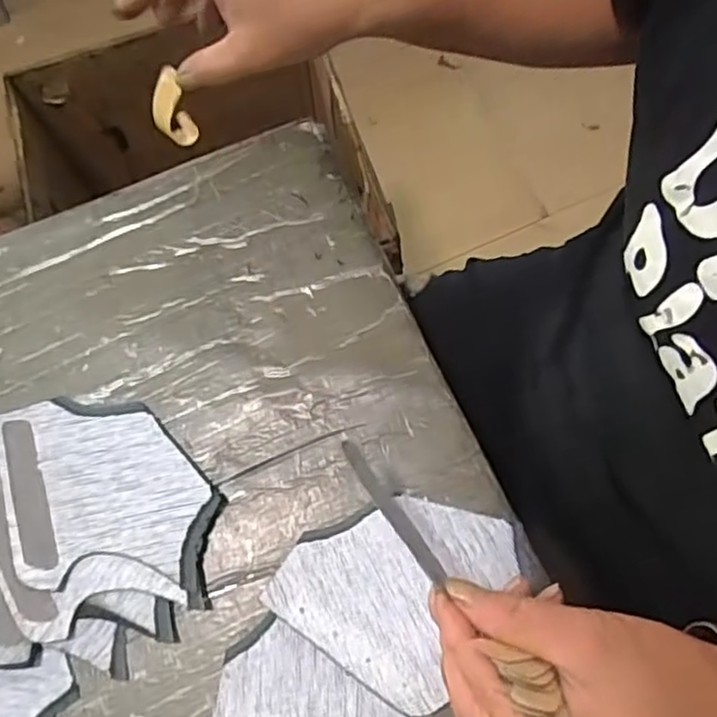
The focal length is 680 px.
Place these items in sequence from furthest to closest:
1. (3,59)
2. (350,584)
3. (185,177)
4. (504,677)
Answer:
(3,59), (185,177), (350,584), (504,677)

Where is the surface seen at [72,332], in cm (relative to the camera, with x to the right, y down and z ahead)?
(-17.3, -1.6, 41.1)

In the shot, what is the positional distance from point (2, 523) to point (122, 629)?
87 mm

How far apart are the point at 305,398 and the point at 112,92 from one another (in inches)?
19.65

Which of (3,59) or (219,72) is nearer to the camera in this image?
(219,72)

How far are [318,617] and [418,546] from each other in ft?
0.27

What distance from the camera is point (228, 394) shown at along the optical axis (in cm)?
39.6

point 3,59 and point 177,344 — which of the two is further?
point 3,59

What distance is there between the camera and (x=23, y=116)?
648 mm

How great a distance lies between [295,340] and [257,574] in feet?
0.44

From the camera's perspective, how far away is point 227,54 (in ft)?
1.26

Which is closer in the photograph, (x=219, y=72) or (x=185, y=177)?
(x=219, y=72)

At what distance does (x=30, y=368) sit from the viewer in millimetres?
405

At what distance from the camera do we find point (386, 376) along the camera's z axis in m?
0.40

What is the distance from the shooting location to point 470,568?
0.36m

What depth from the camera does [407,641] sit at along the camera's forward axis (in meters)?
0.34

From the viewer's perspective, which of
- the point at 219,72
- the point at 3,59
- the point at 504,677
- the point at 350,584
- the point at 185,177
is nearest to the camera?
the point at 504,677

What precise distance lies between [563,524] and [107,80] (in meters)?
0.62

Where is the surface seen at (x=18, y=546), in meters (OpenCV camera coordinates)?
(-0.181, 0.100, 0.361)

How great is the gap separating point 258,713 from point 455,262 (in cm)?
104.1

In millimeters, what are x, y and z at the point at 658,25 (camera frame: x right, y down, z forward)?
(120, -133, 271)

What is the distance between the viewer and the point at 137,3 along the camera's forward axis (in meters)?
0.39

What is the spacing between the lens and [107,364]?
404 millimetres
